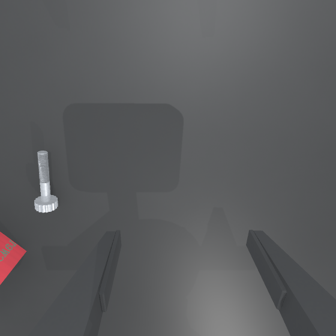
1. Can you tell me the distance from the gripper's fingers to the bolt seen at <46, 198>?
3.3 inches.
